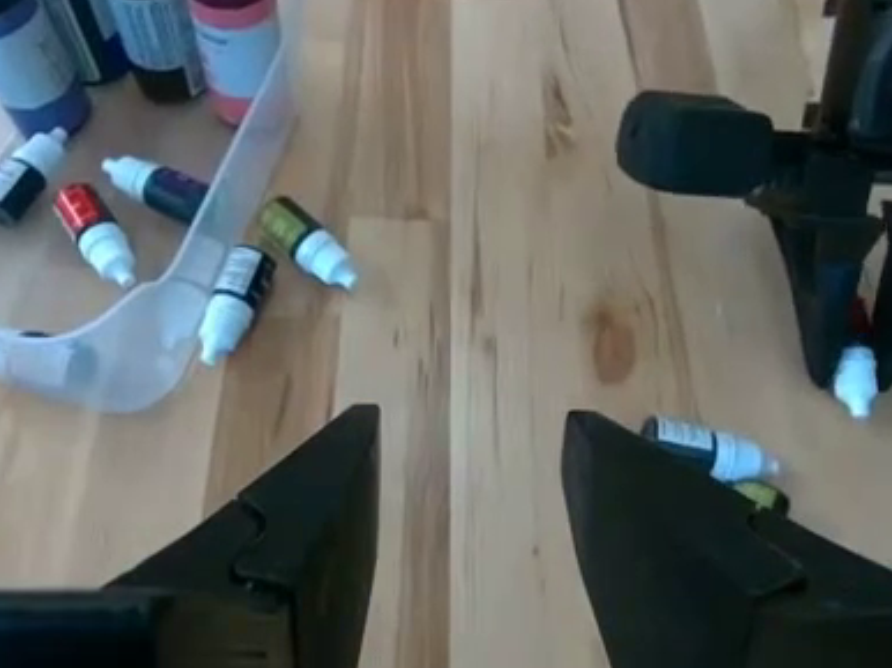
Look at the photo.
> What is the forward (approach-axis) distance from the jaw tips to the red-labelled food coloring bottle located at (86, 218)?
~8.2 in.
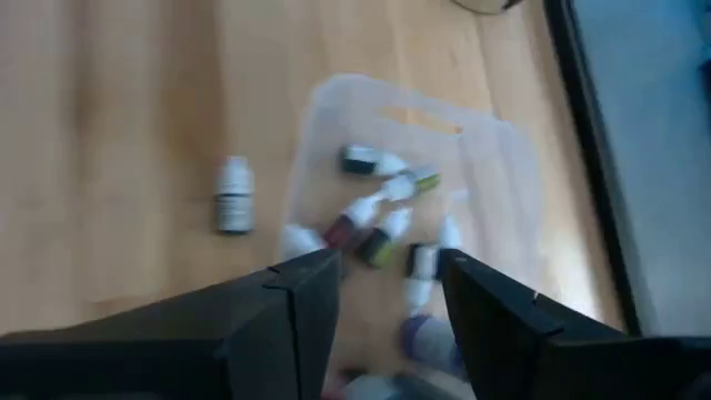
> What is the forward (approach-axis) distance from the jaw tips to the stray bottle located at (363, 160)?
~5.6 in.
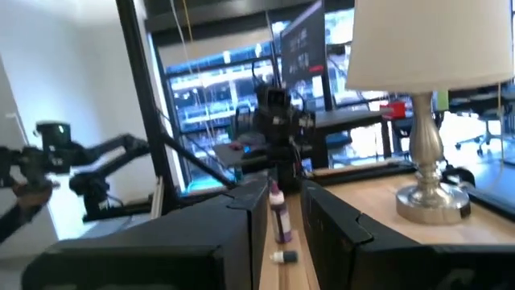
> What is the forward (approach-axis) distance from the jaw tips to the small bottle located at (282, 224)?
~12.4 in.
